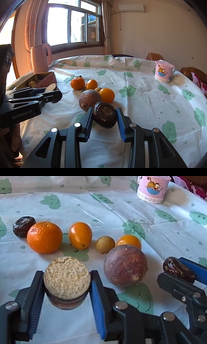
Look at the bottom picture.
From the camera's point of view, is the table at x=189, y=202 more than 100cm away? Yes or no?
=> no
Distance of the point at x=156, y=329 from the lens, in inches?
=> 3.0in
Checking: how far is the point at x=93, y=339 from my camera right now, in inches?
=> 5.3in
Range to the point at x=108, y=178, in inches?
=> 17.0in
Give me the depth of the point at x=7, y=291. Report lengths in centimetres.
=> 14.5cm
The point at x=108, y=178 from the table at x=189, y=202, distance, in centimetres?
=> 26.6cm
